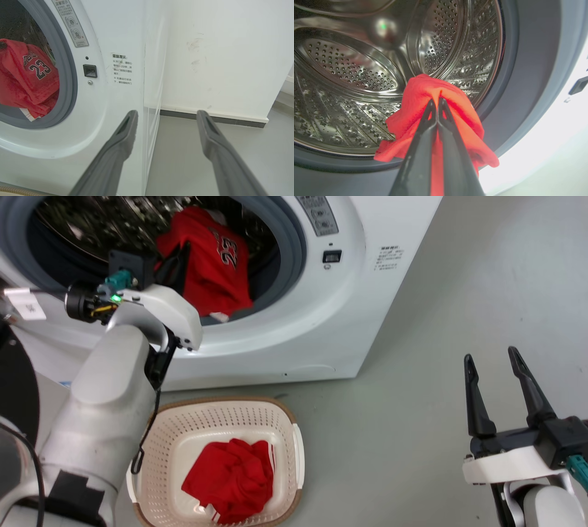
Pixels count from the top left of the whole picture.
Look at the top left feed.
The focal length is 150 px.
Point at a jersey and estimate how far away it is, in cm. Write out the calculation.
Pixel: (23, 77)
Opposite edges: (13, 40), (39, 117)
Apparent size = √((39 - 13)² + (117 - 40)²) = 81 px
Actual size ≈ 16.3 cm
Depth = focal length · actual size / apparent size = 150 · 16.3 / 81 = 30.2 cm
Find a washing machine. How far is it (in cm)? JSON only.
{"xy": [114, 120], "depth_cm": 29.3}
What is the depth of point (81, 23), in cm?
22.7
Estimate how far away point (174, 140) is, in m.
0.82
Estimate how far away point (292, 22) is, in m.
0.66
